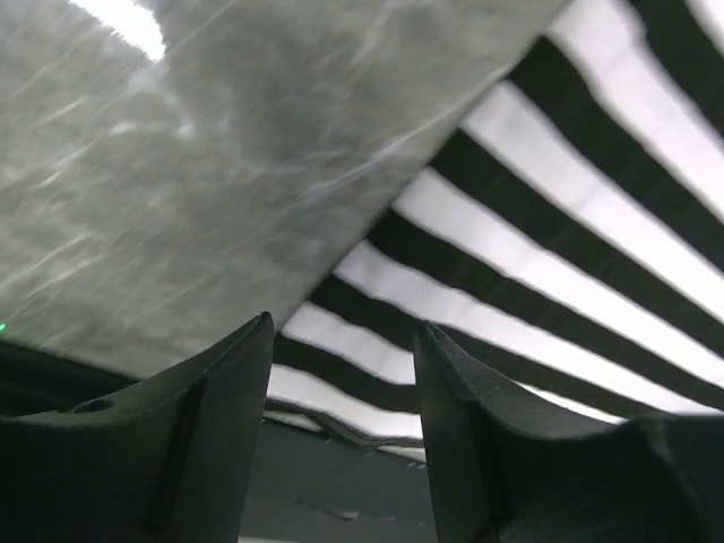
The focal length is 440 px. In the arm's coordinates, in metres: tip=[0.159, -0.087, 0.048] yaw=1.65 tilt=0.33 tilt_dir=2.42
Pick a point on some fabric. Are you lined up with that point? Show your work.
Fabric: at (557, 238)
Going straight down, the gripper lands at: (321, 253)
Offset right in the image ≈ 0.110 m
Offset up in the image ≈ -0.005 m, ignoring height (the point only appears above the landing spot because of the viewpoint)
Image right, in the arm's axes = (cos(yaw), sin(yaw)) = (cos(1.65), sin(1.65)) = (-0.079, 0.997)
Image up, in the arm's axes = (-sin(yaw), cos(yaw)) = (-0.997, -0.079)
Move = offset right × image right + offset up × image up = 0.110 × (-0.079, 0.997) + (-0.005) × (-0.997, -0.079) = (-0.004, 0.110) m
Goal = tip + move = (0.159, -0.087) + (-0.004, 0.110) = (0.155, 0.023) m
Distance to move = √((-0.004)² + 0.110²) = 0.110 m
Lined up (within 0.02 m)? 0.110 ≥ 0.02, so no
